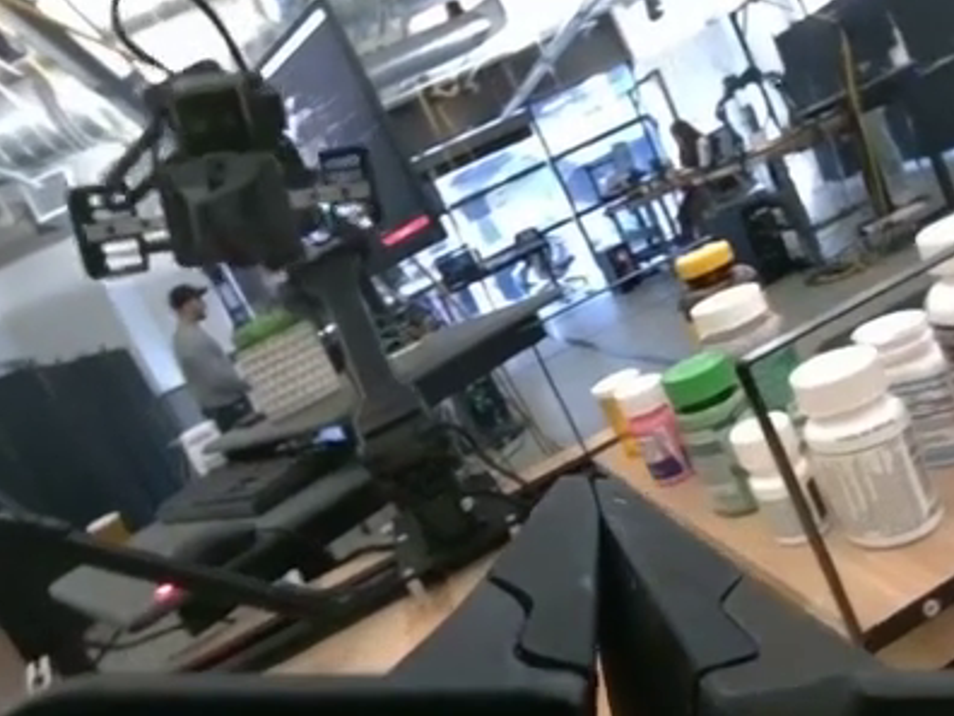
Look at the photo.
**Between the small white bottle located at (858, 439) and the ribbed white cap located at (837, 382), which one is actually bigger?**
The small white bottle.

**Is it left or right that the small white bottle needs to move in order to be horizontally centred in the image?**
Left.

